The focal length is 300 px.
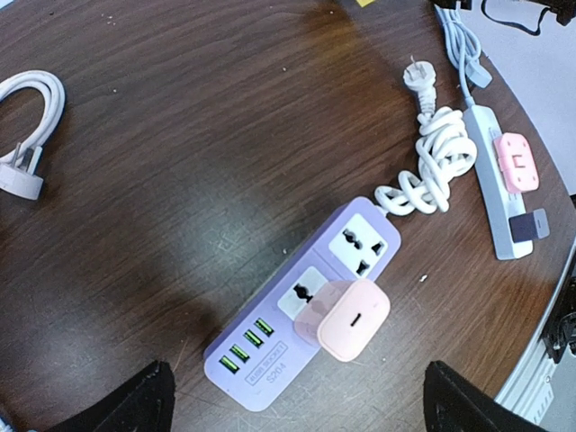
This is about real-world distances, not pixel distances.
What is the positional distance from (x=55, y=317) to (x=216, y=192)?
0.499ft

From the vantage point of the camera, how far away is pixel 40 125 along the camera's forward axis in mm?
165

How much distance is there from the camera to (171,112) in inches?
8.41

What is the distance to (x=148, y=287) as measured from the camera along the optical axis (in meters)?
0.186

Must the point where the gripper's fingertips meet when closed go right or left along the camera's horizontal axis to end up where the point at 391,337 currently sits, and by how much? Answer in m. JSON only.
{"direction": "right", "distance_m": 0.076}

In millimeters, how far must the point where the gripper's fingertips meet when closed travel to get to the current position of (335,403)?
142

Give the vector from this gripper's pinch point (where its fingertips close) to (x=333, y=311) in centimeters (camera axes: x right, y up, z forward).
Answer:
(1.7, 1.1, 5.0)

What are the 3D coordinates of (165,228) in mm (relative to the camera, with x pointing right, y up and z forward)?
(-90, -2, 197)

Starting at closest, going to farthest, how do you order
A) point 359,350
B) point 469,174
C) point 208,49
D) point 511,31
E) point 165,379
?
point 165,379, point 359,350, point 208,49, point 469,174, point 511,31

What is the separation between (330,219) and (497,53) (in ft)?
1.437

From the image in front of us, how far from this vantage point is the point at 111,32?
8.29 inches

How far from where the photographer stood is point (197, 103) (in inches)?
8.70

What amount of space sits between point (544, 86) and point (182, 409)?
610 millimetres

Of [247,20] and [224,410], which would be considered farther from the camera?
[247,20]

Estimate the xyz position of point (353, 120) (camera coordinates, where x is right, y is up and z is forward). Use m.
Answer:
(0.052, 0.094, 0.258)

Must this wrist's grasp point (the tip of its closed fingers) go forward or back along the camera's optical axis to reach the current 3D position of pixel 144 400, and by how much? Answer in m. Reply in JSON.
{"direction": "back", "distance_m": 0.021}

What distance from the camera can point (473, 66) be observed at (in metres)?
0.293

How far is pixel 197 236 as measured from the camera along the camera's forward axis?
0.202 metres

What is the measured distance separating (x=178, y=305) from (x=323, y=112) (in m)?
0.194

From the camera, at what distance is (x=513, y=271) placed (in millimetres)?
285

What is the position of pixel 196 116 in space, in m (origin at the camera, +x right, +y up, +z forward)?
(-0.078, 0.085, 0.219)

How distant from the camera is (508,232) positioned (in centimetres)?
25.8

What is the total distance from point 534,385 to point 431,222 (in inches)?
10.89

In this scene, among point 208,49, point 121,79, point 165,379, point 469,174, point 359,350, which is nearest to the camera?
point 165,379

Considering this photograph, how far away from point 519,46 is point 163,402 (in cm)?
58.3

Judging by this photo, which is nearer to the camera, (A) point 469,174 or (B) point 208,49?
(B) point 208,49

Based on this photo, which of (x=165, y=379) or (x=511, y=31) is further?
(x=511, y=31)
